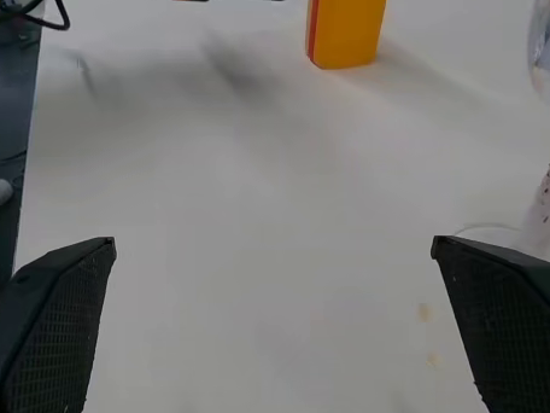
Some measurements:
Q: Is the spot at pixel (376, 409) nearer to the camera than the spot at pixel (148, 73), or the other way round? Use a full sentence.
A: Of the spot at pixel (148, 73) and the spot at pixel (376, 409), the shallower in depth is the spot at pixel (376, 409).
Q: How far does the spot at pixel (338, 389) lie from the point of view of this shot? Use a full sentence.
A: Looking through the camera, the spot at pixel (338, 389) is about 18.7 centimeters away.
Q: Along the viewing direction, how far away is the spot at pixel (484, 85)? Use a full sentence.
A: The spot at pixel (484, 85) has a depth from the camera of 38.3 centimeters.
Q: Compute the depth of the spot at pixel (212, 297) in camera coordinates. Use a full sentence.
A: From the lens, the spot at pixel (212, 297) is about 21.8 centimeters away.
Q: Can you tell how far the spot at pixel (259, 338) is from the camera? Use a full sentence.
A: The scene depth at the spot at pixel (259, 338) is 20.3 centimeters.
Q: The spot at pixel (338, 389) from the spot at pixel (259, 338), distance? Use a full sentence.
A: From the spot at pixel (338, 389) to the spot at pixel (259, 338) it is 3.7 centimeters.
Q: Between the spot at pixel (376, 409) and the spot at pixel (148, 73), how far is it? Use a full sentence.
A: The distance separating the spot at pixel (148, 73) and the spot at pixel (376, 409) is roughly 31.5 centimeters.
